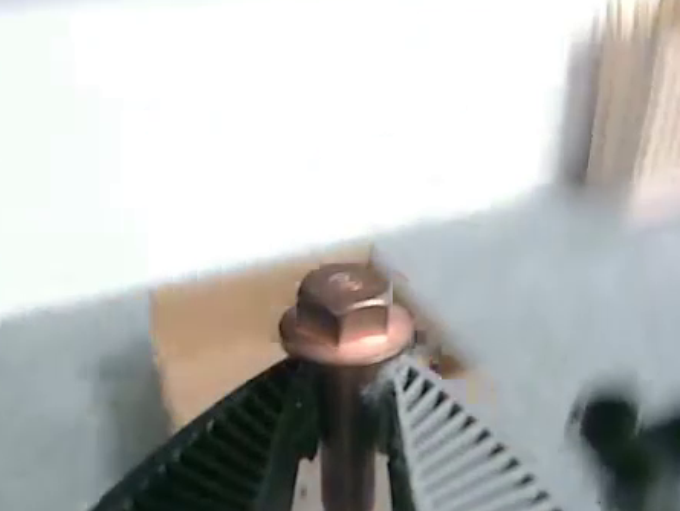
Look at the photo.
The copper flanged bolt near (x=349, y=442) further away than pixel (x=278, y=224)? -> no
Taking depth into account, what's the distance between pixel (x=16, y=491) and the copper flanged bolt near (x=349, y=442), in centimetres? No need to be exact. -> 30
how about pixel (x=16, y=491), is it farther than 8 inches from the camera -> yes
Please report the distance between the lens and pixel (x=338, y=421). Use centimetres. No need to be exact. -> 12
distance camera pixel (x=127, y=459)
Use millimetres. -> 382
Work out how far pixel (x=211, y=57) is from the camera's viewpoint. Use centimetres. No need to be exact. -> 54
